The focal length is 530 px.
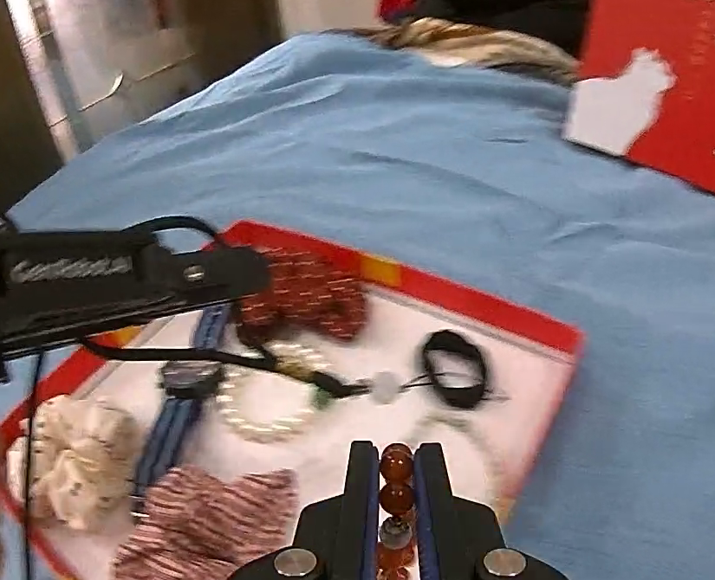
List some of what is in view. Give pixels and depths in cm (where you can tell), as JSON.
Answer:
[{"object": "red bead bracelet", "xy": [395, 497]}, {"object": "red-rimmed tray", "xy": [558, 341], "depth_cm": 28.7}]

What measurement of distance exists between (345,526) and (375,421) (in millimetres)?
191

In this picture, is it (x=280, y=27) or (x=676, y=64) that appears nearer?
(x=676, y=64)

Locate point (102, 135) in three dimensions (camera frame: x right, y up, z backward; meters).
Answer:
(-0.495, 0.303, -0.920)

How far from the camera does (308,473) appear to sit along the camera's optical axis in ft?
0.834

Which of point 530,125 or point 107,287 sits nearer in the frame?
point 107,287

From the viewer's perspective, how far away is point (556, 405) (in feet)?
0.896

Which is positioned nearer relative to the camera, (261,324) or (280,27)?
(261,324)

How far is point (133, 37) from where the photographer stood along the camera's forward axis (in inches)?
35.06

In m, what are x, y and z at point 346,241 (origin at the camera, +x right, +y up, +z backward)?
(-0.009, 0.036, -0.397)

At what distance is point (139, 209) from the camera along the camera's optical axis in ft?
1.559

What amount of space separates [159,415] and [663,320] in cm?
31.4

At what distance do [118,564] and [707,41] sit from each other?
1.907ft

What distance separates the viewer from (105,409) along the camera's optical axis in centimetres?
24.9

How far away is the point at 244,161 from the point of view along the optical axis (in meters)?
0.525

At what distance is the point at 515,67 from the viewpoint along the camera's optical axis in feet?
1.970

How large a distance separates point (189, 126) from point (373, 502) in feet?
1.960

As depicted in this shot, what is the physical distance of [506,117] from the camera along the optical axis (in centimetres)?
53.5
